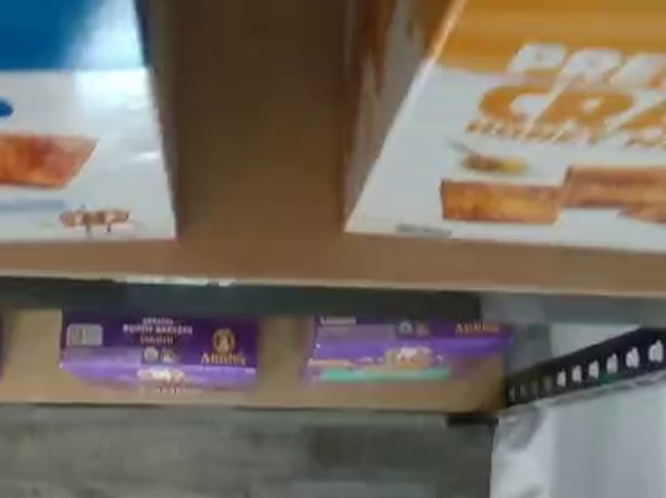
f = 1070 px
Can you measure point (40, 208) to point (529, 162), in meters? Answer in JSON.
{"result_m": 0.117}

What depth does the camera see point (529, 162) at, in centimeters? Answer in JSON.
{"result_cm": 22.7}

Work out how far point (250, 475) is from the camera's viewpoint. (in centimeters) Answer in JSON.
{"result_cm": 99.9}

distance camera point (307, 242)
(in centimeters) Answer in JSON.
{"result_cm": 30.6}

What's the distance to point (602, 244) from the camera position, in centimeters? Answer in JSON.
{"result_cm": 30.4}

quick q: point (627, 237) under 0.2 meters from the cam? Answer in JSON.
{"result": false}

